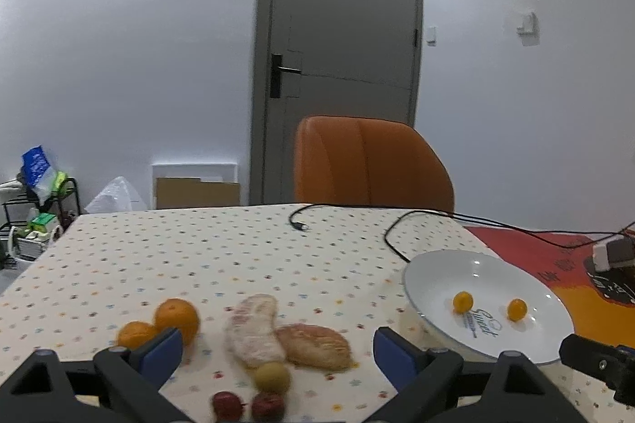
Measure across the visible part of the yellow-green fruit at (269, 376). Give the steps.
True size: about 2.7 cm
Endpoints: (253, 374), (290, 380)
Apparent size = sqrt((290 - 253)^2 + (380 - 374)^2) = 37 px
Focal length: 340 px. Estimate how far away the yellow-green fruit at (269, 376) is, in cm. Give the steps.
Depth = focal length * true size / apparent size = 340 * 2.7 / 37 = 24.8 cm
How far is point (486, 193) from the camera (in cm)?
113.4
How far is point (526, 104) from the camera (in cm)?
84.1
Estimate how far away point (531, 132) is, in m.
0.845
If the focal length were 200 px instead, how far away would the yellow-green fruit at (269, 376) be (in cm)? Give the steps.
Depth = focal length * true size / apparent size = 200 * 2.7 / 37 = 14.6 cm
